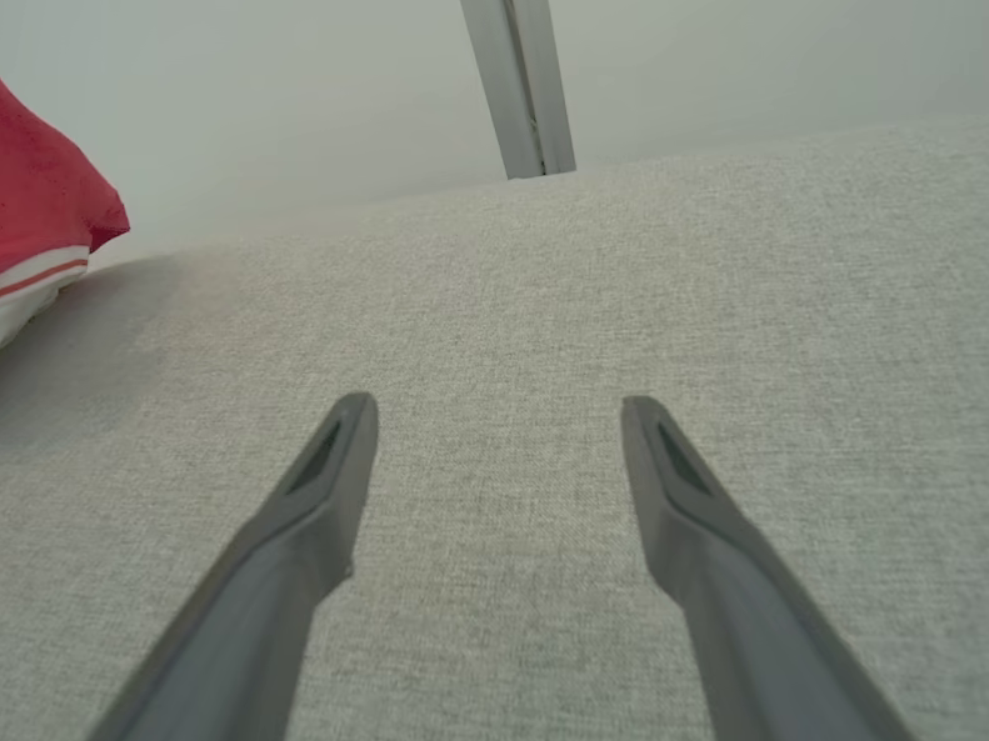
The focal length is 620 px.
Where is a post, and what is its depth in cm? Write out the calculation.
Pixel: (510, 40)
Endpoints: (473, 48), (554, 35)
Size in pixels = √((554 - 473)² + (48 - 35)²) = 82 px
True size ≈ 7.7 cm
Distance = focal length × true size / size in pixels = 620 × 7.7 / 82 = 58.2 cm
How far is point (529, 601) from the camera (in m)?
0.149
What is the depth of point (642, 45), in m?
0.557
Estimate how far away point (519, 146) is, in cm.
64.5
